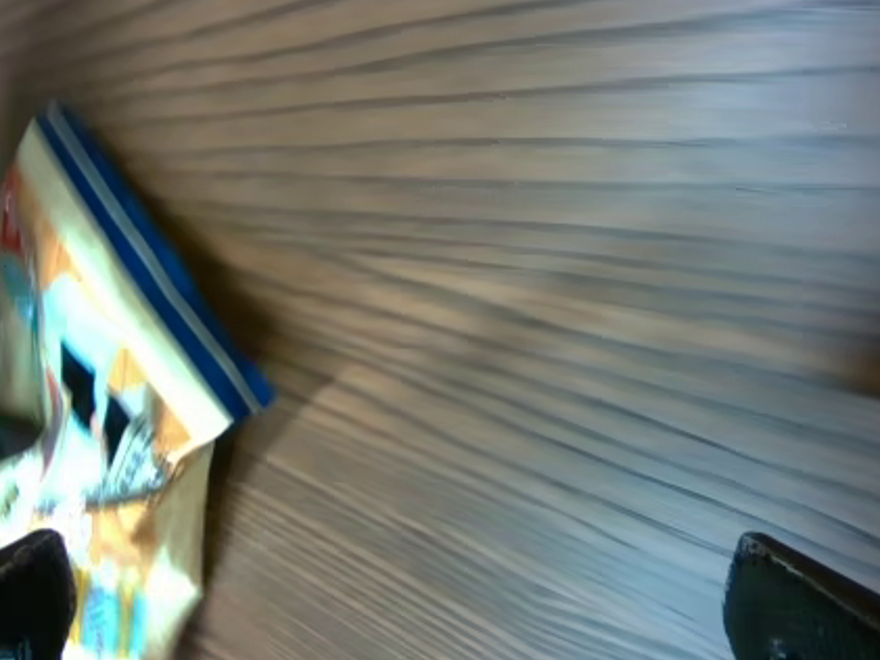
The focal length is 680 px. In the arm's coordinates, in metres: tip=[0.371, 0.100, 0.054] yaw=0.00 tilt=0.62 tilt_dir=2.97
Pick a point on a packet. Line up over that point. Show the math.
Packet: pixel (134, 383)
Spot straight below the gripper: (569, 406)
Offset right in the picture: about -0.120 m
Offset up in the picture: about -0.018 m, after correcting for the viewing angle (in raw pixels, the point is above the landing spot)
Picture right, in the arm's axes = (cos(yaw), sin(yaw)) = (cos(0.00), sin(0.00)) = (1.000, 0.000)
Picture up, in the arm's axes = (-sin(yaw), cos(yaw)) = (0.000, 1.000)
Move = offset right * picture right + offset up * picture up = -0.120 * (1.000, 0.000) + (-0.018) * (0.000, 1.000) = (-0.120, -0.018) m
Target = tip + move = (0.371, 0.100) + (-0.120, -0.018) = (0.251, 0.082) m
Length of the move = sqrt((-0.120)^2 + (-0.018)^2) = 0.121 m
Lined up before moving (within 0.02 m)? 0.121 >= 0.02, so no
